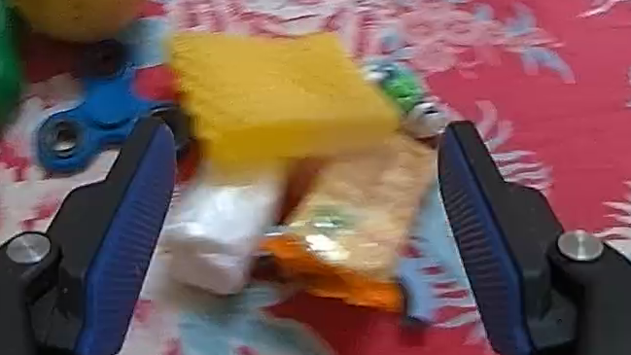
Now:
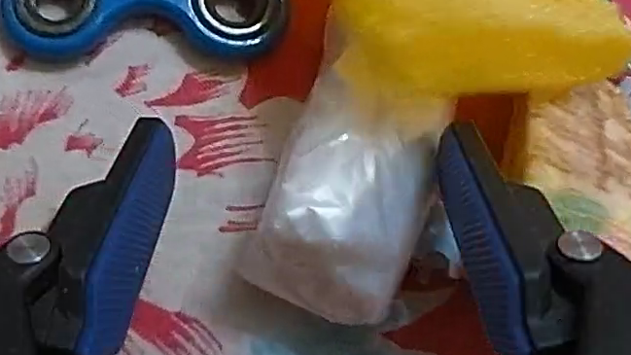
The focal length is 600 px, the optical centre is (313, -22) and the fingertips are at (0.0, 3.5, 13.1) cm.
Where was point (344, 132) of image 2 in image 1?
[204, 186]
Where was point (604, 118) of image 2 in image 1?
[390, 167]
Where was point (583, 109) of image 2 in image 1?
[371, 163]
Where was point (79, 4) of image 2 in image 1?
[77, 140]
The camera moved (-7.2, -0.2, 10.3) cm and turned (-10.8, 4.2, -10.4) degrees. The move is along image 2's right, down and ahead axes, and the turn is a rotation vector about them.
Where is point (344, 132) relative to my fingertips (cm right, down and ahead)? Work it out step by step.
Same point in image 1: (204, 186)
Lens distortion: too large to triangulate
Depth: about 11.2 cm
Right of the camera = (x - centre x) * depth / focal length = (344 - 313) * 11.2 / 600 = 0.6 cm
Down from the camera = (y - centre y) * depth / focal length = (132 - (-22)) * 11.2 / 600 = 2.9 cm
From the fingertips = (right, down, depth) - fingertips = (0.6, 2.9, 11.2) - (0.0, 3.5, 13.1) = (0.6, -0.6, -1.9) cm
Between the fingers? maybe
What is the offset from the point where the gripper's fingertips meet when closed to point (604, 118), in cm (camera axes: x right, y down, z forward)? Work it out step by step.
Same point in image 1: (390, 167)
Lens distortion: too large to triangulate
Depth: about 13.9 cm
Right of the camera: about 7.5 cm
Down from the camera: about 3.6 cm
From the fingertips = (right, down, depth) - fingertips = (7.5, 3.6, 13.9) - (0.0, 3.5, 13.1) = (7.5, 0.1, 0.8) cm
Between the fingers? no
